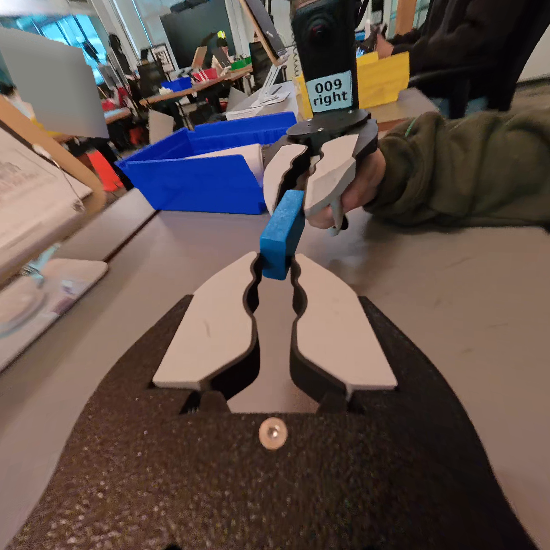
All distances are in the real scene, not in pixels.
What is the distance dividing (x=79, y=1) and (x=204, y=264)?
8322 millimetres

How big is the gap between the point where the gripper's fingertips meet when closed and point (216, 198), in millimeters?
301

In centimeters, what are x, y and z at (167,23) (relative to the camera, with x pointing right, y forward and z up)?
(-226.1, 485.0, 528.9)

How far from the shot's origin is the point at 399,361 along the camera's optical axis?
0.07m

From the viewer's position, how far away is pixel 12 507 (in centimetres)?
16.7

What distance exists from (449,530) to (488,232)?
0.33m

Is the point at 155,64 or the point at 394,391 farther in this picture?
the point at 155,64

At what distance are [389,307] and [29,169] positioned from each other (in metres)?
0.44

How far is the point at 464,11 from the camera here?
685 mm

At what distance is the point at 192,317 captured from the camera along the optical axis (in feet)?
0.27

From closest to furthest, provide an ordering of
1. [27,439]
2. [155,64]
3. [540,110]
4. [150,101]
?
[27,439]
[540,110]
[150,101]
[155,64]

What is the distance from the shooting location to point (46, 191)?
0.28 m

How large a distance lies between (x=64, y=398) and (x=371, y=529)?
0.967ft

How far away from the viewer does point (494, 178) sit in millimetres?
248

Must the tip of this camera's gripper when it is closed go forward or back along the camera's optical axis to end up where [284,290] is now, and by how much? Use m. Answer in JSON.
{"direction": "forward", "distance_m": 0.123}

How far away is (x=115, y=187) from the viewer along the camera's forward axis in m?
2.89

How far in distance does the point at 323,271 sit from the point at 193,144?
1.964ft

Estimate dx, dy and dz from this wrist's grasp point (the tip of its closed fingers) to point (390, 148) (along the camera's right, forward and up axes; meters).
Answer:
(0.127, 0.111, 0.128)

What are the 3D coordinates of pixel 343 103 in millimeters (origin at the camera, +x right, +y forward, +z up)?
(65, 218, 162)

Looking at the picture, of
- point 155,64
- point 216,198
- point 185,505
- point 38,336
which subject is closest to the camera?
point 185,505

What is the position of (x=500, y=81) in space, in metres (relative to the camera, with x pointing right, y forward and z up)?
(0.726, 0.744, 0.623)

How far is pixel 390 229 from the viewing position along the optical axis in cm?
30.5

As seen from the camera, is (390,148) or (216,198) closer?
(390,148)

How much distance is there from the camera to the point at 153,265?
352 mm

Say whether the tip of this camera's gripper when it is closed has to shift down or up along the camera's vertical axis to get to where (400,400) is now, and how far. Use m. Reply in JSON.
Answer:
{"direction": "down", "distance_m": 0.042}

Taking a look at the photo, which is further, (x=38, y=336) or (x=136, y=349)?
(x=38, y=336)

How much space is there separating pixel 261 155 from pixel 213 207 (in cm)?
13.0
